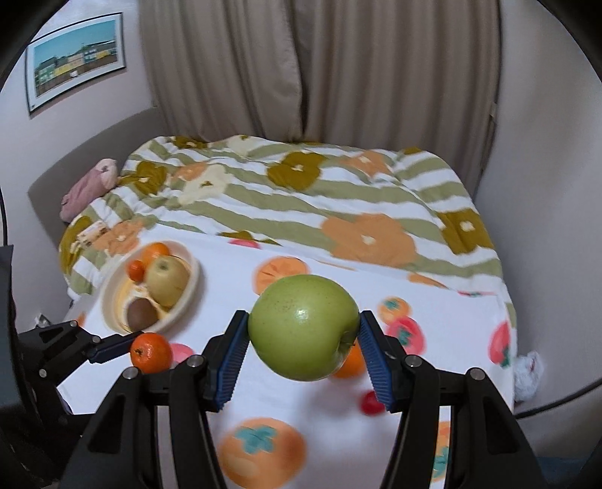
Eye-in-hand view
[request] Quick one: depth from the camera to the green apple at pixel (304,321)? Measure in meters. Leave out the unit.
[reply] 0.09
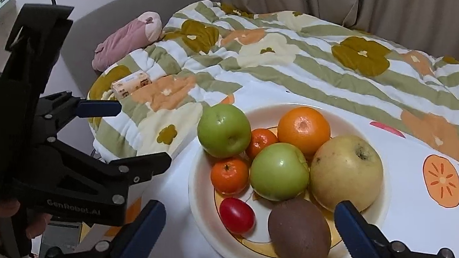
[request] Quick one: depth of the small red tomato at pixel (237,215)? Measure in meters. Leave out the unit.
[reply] 0.17
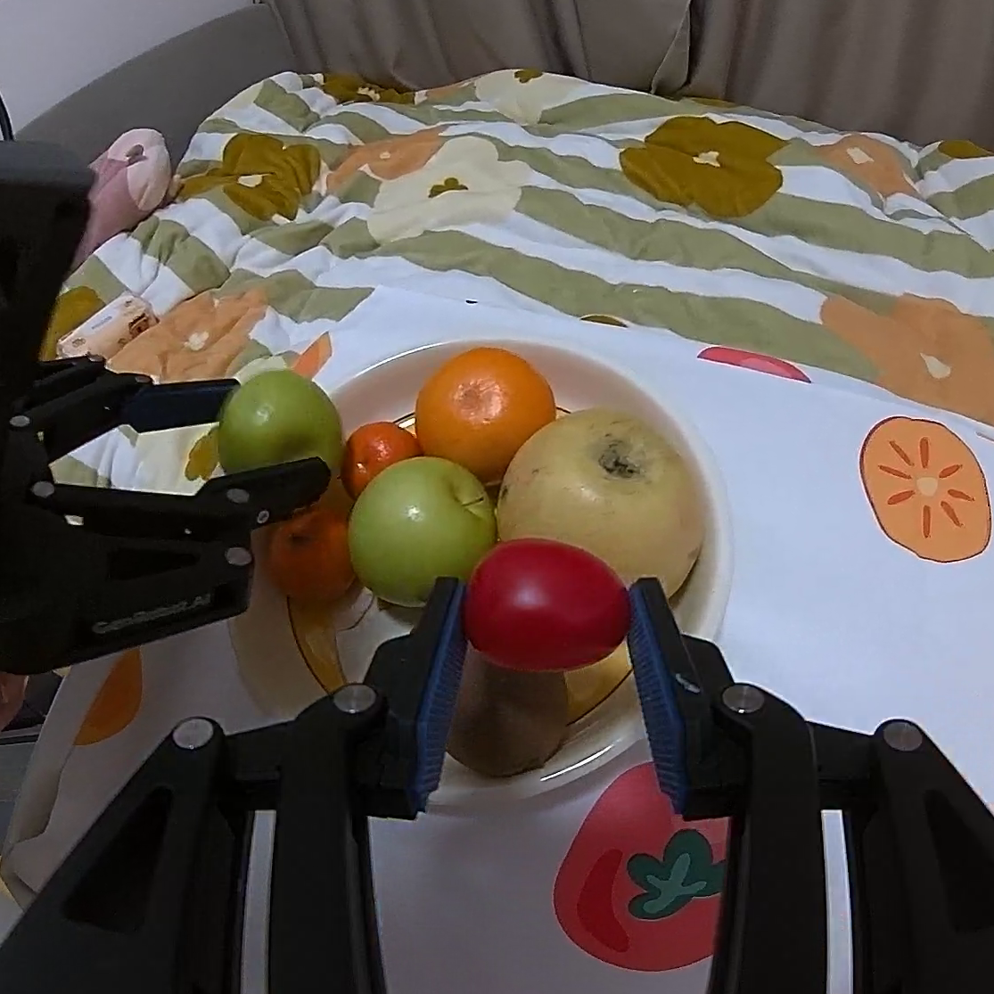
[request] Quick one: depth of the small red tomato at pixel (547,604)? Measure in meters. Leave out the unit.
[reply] 0.10
